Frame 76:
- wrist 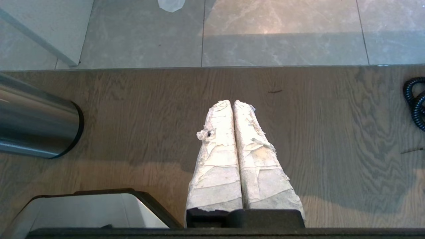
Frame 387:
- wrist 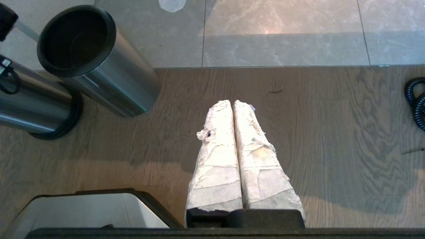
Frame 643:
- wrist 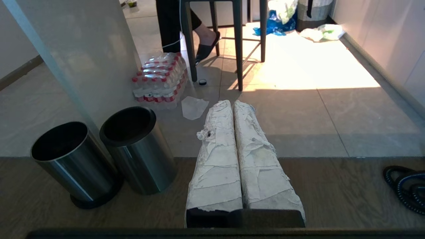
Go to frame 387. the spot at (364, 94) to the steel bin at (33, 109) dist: 1088 mm
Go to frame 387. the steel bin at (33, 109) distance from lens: 649 mm
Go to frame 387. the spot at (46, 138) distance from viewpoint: 788 mm
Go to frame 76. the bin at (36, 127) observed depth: 631 mm
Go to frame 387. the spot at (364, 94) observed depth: 754 mm
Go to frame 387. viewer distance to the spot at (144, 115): 802 mm
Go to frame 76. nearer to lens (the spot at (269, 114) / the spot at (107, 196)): The spot at (107, 196)
